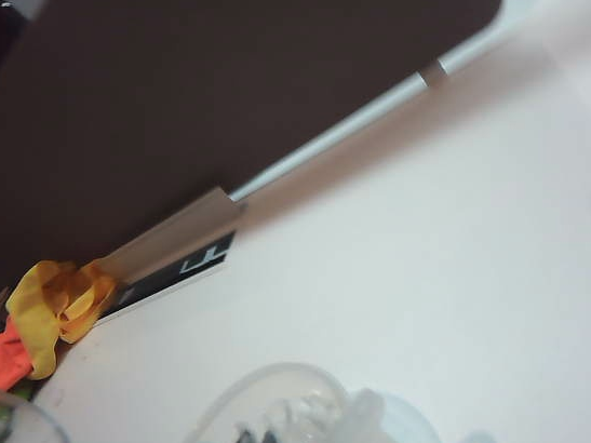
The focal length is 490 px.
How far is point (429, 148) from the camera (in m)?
0.488
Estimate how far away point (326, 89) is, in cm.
58.0
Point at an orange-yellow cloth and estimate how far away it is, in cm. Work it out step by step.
Pixel: (56, 301)
Edges: (22, 342), (92, 261)
Apparent size = sqrt((92 - 22)^2 + (342 - 261)^2) = 107 px
Real size ≈ 18.1 cm
Depth = focal length * real size / apparent size = 490 * 18.1 / 107 = 82.9 cm
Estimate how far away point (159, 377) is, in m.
0.581
